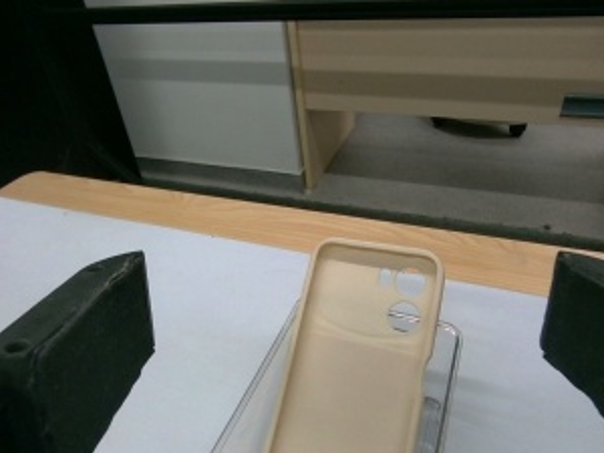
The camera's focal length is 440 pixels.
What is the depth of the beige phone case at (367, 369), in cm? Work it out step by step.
Physical size ≈ 7.6 cm
Edge pixels: (290, 357), (422, 379)
Size in pixels = √((422 - 290)² + (379 - 357)²) = 134 px
Distance from the camera = focal length · physical size / size in pixels = 440 · 7.6 / 134 = 25.0 cm
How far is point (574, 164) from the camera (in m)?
1.679
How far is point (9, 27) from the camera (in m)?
1.290
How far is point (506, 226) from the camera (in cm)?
142.6
